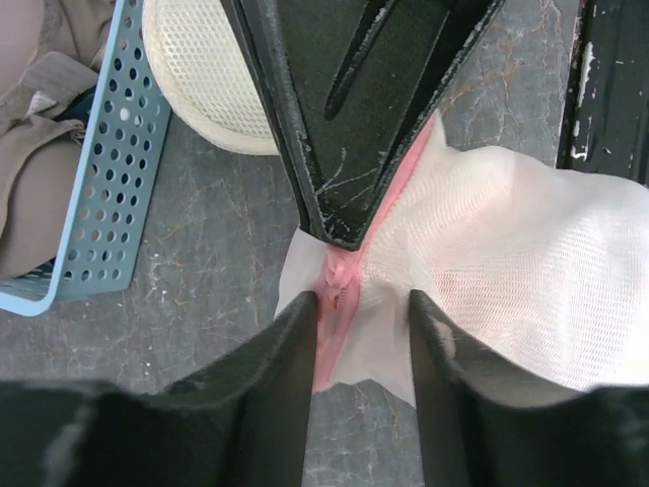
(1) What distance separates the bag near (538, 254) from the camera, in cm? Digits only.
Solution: 14.4
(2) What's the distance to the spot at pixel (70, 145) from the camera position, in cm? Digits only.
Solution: 36.3
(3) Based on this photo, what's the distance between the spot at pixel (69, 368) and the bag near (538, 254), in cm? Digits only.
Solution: 39.8
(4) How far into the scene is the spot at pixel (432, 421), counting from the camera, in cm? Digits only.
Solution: 9.1
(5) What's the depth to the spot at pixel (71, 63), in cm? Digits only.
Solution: 34.3
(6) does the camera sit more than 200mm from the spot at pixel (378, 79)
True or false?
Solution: False
